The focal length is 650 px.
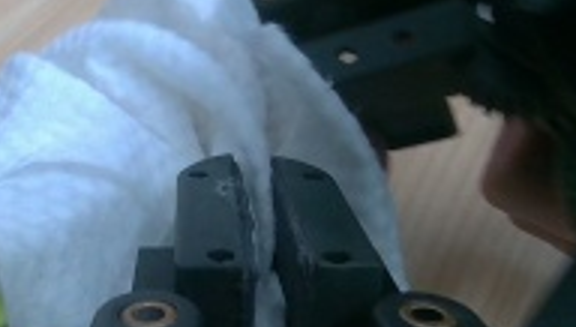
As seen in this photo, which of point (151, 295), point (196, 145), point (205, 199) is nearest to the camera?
point (151, 295)

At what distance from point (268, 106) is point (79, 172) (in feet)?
0.107

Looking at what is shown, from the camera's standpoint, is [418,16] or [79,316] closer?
[79,316]

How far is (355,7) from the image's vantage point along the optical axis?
0.438 ft

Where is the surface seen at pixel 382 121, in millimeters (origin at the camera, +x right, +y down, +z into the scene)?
(19, -9, 140)

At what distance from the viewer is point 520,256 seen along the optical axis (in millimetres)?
239

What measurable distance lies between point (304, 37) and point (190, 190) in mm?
58

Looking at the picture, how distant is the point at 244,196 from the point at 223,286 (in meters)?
0.025

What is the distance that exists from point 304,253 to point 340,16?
0.232ft

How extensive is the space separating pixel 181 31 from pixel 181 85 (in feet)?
0.034

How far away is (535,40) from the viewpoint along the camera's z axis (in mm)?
109

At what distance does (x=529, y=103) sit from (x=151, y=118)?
0.065 metres

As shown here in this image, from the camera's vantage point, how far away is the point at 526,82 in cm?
11.8

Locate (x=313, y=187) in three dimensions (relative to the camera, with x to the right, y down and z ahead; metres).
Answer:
(0.003, 0.003, 0.093)

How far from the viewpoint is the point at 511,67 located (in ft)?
0.389

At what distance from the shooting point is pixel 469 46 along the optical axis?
0.118 metres

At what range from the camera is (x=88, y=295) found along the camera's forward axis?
10.1 cm

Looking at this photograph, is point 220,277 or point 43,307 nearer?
point 220,277

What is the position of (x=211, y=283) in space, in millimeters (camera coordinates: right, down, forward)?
(-9, 14, 76)

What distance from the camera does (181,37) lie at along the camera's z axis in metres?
0.107

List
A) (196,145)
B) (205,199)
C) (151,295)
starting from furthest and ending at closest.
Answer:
(196,145) → (205,199) → (151,295)

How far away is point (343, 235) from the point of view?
8.2 cm
